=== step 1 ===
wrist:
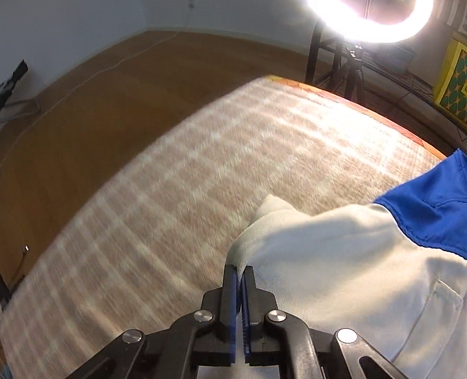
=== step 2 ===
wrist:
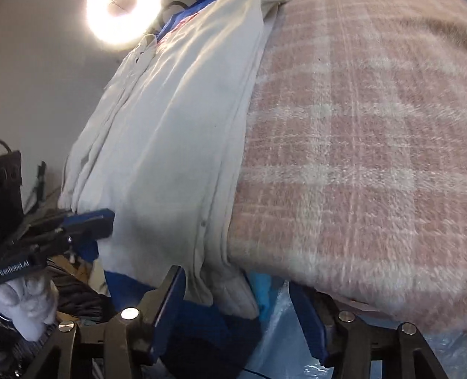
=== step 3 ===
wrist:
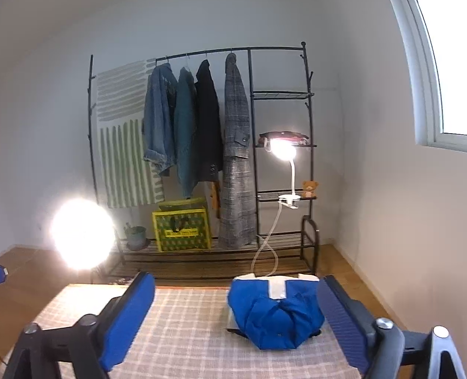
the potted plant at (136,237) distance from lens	142.7cm.
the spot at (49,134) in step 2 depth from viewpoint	174.5cm.
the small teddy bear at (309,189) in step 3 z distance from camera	133.5cm.
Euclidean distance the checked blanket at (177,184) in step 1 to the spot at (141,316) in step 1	14.2cm.
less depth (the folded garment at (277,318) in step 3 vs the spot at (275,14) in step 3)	The folded garment at (277,318) in step 3.
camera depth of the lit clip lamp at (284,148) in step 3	120.0cm.
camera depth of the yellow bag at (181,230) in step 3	135.5cm.
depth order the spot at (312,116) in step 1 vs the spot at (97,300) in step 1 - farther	The spot at (312,116) in step 1.
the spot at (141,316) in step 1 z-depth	16.1cm.
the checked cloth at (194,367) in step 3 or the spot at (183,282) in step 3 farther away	The spot at (183,282) in step 3.
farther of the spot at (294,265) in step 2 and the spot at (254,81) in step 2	The spot at (254,81) in step 2.
